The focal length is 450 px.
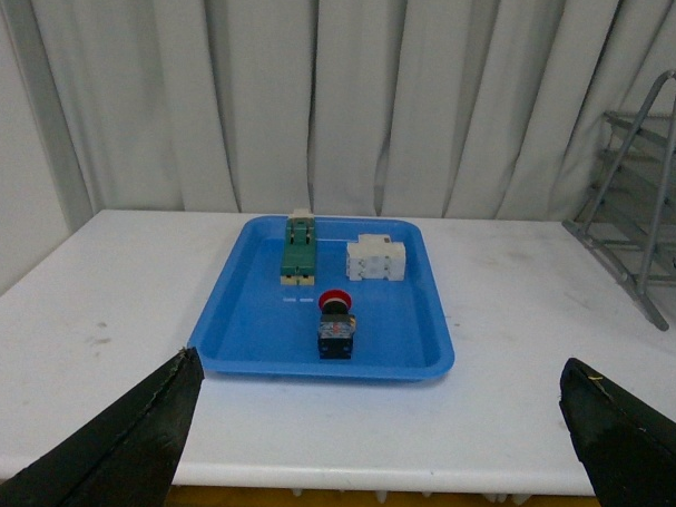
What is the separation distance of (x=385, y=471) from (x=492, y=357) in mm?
187

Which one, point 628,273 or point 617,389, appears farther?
point 628,273

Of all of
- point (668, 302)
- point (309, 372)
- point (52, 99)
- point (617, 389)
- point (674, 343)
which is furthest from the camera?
point (52, 99)

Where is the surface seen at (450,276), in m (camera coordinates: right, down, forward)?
(0.156, 0.033, 0.620)

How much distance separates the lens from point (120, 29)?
60.6 centimetres

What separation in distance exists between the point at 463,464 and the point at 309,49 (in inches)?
21.36

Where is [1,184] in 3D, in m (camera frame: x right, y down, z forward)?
(-0.446, -0.092, 0.580)

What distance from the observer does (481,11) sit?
600 millimetres

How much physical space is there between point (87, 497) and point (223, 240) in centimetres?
66.0

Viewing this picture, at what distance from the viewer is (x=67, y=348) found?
1.582 feet

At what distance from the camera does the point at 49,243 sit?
671 mm

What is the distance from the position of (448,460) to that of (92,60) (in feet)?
2.24

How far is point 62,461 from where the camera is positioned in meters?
0.07

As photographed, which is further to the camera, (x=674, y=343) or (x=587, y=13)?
(x=587, y=13)

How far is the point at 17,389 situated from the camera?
1.398ft

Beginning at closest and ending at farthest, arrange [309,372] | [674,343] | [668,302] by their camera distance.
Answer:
[309,372] < [674,343] < [668,302]

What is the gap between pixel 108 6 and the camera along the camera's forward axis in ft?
1.93

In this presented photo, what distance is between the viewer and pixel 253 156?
712 millimetres

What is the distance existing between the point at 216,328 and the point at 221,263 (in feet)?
0.55

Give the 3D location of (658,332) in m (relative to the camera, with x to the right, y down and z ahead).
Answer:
(0.379, 0.093, 0.524)

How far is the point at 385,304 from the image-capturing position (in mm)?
562

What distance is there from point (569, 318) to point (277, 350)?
35.7 cm

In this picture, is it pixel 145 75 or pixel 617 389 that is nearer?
pixel 617 389
